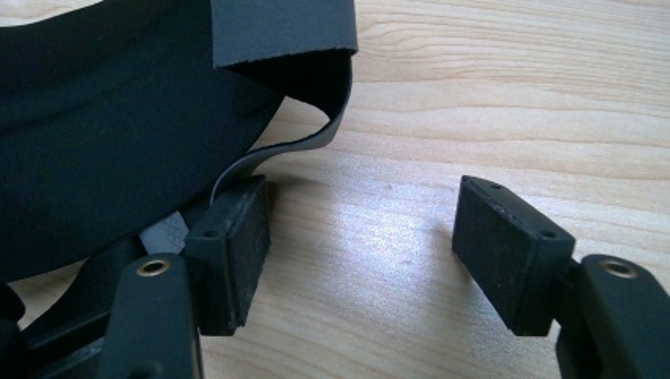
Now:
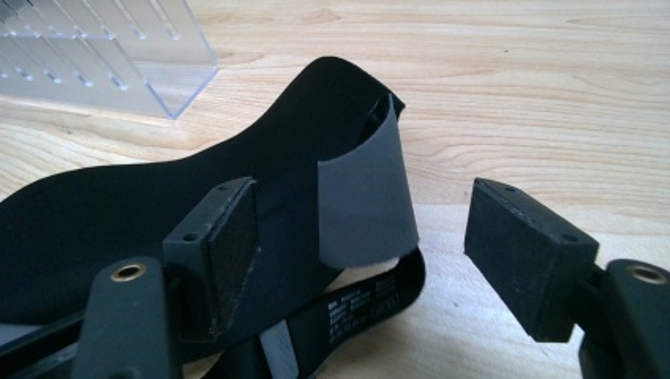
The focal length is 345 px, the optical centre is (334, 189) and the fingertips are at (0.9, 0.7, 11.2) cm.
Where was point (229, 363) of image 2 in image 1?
[96, 273]
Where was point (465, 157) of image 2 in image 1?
[395, 34]
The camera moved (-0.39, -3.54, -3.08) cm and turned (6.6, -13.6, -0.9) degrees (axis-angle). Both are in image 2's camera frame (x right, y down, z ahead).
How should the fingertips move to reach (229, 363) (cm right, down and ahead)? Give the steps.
In image 1: (96, 273)
Lens distortion: small
Corrected for the turn = (96, 273) rotated by (-6.6, 13.6, 0.9) degrees = (195, 301)
Shift in y = 301 - 363 = -62 px
Pixels from centre = 301 - 189 = 112 px
Depth = (focal length * move down - pixels from centre * move ahead) / shift = (345 * (-3.54) - 112 * (-3.08)) / (-62) = (-1221.3 - (-344.96)) / (-62) = -876.34 / (-62) = 14.1 cm
Right of the camera = (x - centre x) * depth / focal length = (229 - 334) * 14.1 / 345 = -4.3 cm
Down from the camera = (y - centre y) * depth / focal length = (363 - 189) * 14.1 / 345 = 7.1 cm
Offset = (right, down, depth) - fingertips = (-4.3, 7.1, 14.1) - (0.9, 0.7, 11.2) = (-5.2, 6.4, 2.9) cm
Between the fingers? no
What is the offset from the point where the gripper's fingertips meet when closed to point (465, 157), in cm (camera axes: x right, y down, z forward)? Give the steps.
In image 1: (395, 34)
Lens distortion: small
Corrected for the turn = (395, 34) rotated by (-6.6, 13.6, 0.9) degrees = (482, 72)
Shift in y = 72 - 157 = -85 px
Pixels from centre = 72 - 189 = -117 px
Depth = (focal length * move down - pixels from centre * move ahead) / shift = (345 * (-3.54) - (-117) * (-3.08)) / (-85) = (-1221.3 - 360.36) / (-85) = -1581.66 / (-85) = 18.6 cm
Right of the camera = (x - centre x) * depth / focal length = (465 - 334) * 18.6 / 345 = 7.1 cm
Down from the camera = (y - centre y) * depth / focal length = (157 - 189) * 18.6 / 345 = -1.7 cm
Offset = (right, down, depth) - fingertips = (7.1, -1.7, 18.6) - (0.9, 0.7, 11.2) = (6.2, -2.4, 7.4) cm
Between the fingers? no
